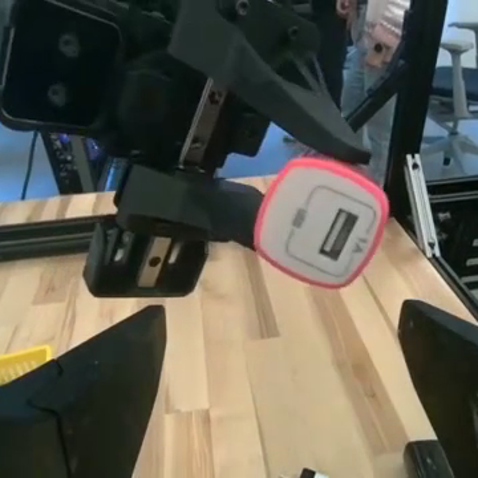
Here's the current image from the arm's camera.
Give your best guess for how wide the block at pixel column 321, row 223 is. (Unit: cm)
2.9
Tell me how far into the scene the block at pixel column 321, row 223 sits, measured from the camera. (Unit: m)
0.100
